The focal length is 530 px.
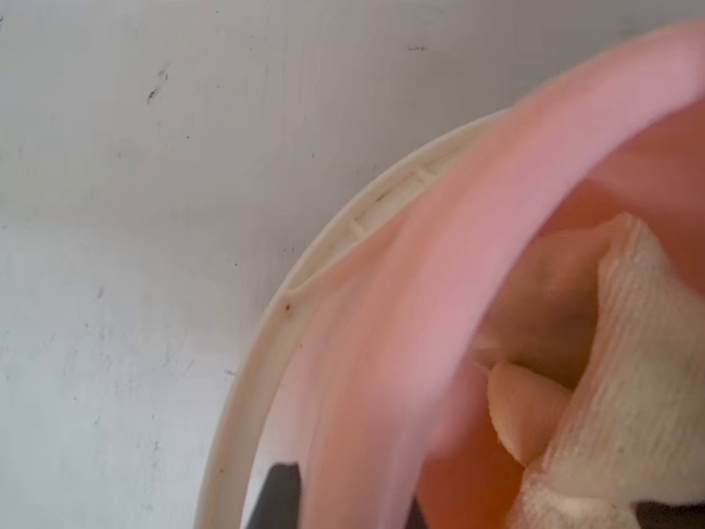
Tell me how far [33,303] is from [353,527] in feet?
0.855

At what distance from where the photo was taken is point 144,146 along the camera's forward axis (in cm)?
28.7

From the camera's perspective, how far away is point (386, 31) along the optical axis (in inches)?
12.40

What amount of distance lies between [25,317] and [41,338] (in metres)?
0.013

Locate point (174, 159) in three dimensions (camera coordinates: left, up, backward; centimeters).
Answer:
(10.1, 5.6, -28.8)

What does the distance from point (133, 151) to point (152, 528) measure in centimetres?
17.9

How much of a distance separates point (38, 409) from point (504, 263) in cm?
27.0

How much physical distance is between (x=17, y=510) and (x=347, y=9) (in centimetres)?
30.5

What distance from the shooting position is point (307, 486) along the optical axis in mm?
73

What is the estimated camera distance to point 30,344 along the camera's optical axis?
10.56 inches

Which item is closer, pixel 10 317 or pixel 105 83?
pixel 10 317

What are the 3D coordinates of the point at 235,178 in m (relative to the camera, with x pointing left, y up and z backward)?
(0.066, 0.047, -0.292)

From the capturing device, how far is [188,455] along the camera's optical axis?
27.2 cm

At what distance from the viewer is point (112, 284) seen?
0.907ft

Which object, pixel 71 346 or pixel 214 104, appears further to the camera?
pixel 214 104

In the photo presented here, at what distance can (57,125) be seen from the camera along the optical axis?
283 mm

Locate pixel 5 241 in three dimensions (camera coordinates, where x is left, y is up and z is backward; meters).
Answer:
(0.183, 0.012, -0.272)

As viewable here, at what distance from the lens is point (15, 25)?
0.941ft

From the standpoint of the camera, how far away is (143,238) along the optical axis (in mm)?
281

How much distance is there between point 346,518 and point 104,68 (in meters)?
0.296

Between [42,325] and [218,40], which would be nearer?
[42,325]
